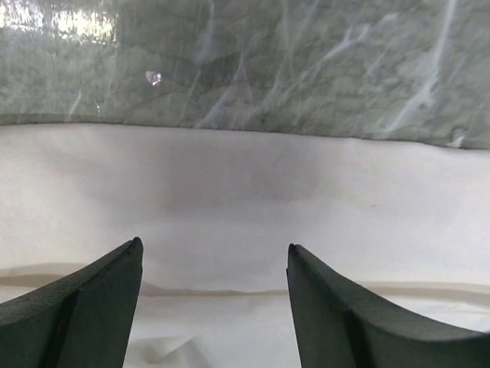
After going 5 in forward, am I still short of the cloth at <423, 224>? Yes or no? no
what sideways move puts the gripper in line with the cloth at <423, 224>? right by 13 cm
